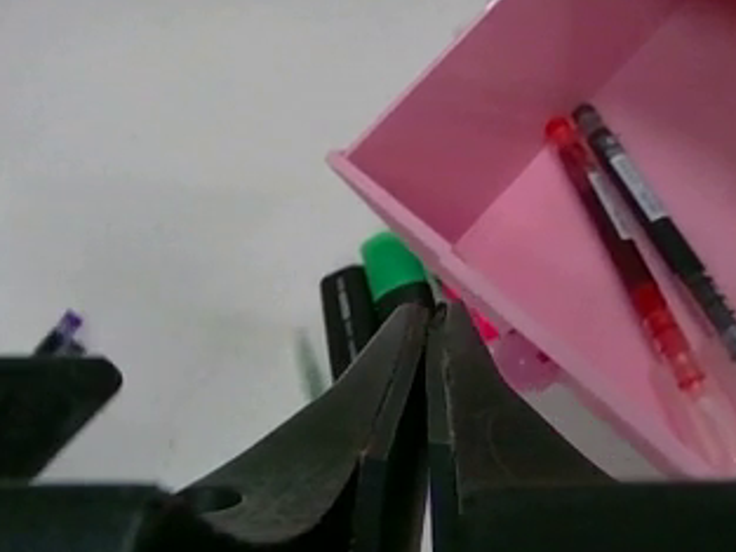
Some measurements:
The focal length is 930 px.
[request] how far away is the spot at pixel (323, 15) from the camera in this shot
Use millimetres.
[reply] 552 mm
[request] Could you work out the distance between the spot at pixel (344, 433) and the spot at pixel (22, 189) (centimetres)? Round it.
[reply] 55 cm
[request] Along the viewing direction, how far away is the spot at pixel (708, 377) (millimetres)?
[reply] 261 mm
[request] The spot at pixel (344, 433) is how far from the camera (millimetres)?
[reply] 93 mm
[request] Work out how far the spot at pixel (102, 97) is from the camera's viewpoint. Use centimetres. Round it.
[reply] 61 cm
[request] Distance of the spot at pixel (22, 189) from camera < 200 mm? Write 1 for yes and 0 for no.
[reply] 0
